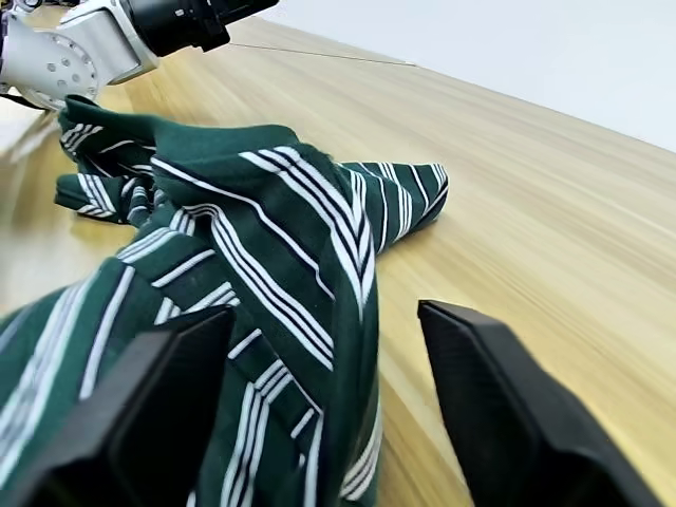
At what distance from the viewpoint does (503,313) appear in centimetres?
18.0

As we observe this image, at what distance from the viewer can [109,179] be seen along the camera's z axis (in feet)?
0.677

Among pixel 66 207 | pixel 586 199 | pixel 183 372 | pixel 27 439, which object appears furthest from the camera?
pixel 586 199

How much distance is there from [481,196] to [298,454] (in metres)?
0.262

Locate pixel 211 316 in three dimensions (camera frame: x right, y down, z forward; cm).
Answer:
(-3.4, 1.2, 8.7)

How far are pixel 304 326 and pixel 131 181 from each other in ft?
0.555

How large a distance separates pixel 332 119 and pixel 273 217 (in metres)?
0.308

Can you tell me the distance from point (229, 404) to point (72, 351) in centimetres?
6.0

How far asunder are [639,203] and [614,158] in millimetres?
126

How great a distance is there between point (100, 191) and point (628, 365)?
0.314m

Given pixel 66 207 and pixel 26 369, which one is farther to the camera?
pixel 66 207

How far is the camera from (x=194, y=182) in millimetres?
128

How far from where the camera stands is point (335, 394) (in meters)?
0.091

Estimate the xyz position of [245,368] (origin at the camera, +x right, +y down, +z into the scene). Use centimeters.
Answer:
(-3.4, 3.6, 12.0)

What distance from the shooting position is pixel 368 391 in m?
0.094

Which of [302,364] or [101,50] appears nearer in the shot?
[302,364]

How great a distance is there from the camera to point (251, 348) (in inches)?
4.83

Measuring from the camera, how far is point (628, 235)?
10.29 inches

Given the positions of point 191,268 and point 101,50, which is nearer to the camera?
point 191,268

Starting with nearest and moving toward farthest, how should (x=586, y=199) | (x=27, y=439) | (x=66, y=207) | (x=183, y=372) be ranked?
(x=183, y=372) → (x=27, y=439) → (x=66, y=207) → (x=586, y=199)

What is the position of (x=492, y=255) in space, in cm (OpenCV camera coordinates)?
(10.7, -1.2, 22.1)

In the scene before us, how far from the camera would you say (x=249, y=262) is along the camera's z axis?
128 millimetres

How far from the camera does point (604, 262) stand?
0.751 ft
